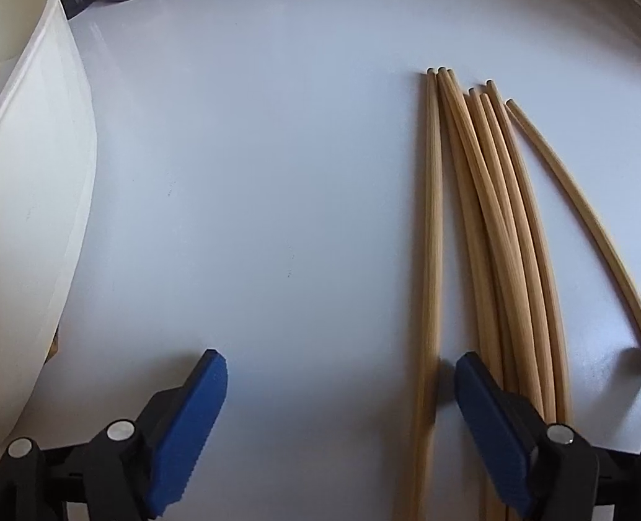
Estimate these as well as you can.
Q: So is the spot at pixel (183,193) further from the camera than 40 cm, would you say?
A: Nope.
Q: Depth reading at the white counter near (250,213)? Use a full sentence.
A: The white counter near (250,213) is at a depth of 14.3 cm.
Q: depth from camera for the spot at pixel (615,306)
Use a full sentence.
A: The depth of the spot at pixel (615,306) is 12.3 cm.
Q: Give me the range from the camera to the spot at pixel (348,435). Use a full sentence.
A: The spot at pixel (348,435) sits 11.4 cm from the camera.
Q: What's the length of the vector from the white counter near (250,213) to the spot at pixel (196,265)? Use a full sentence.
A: The direct distance between the white counter near (250,213) and the spot at pixel (196,265) works out to 2.8 cm.
